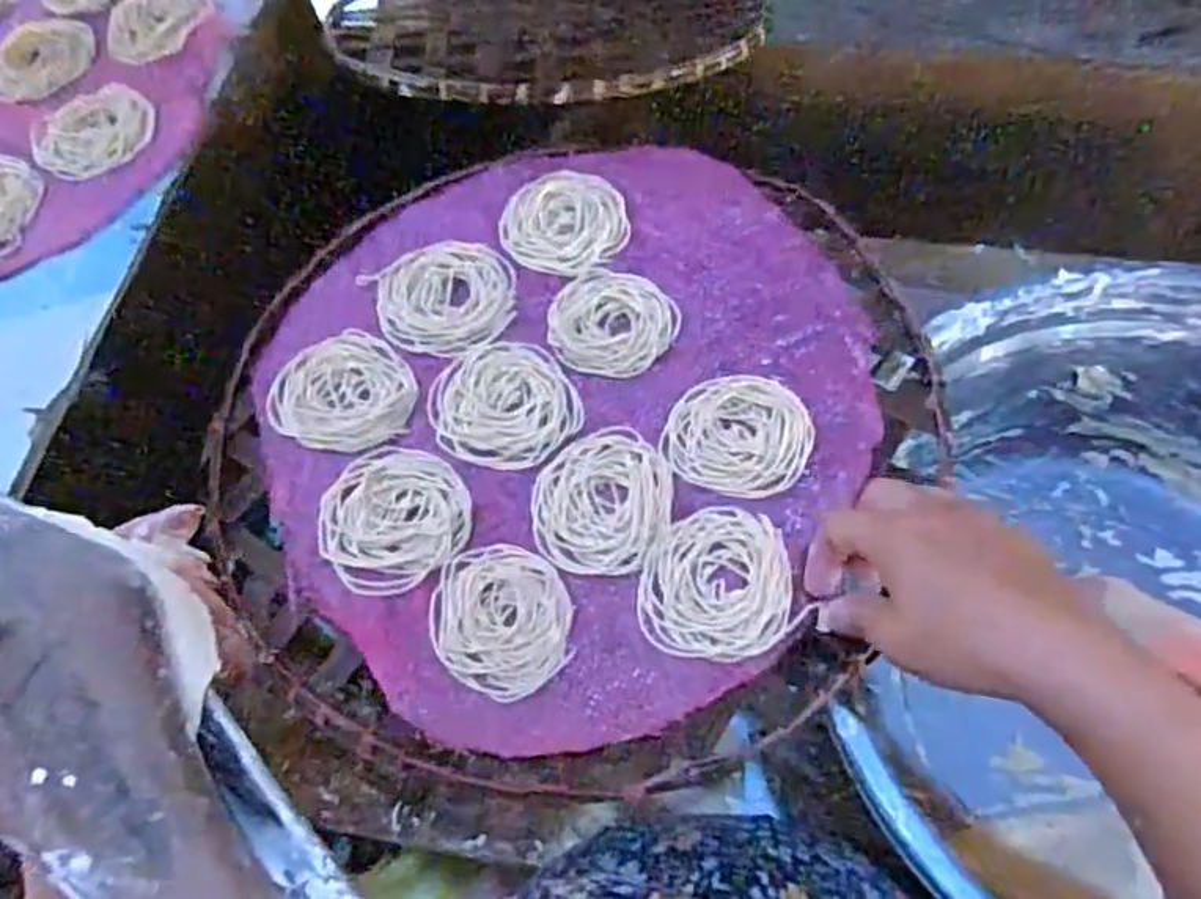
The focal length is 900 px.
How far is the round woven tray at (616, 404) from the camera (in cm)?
48.3
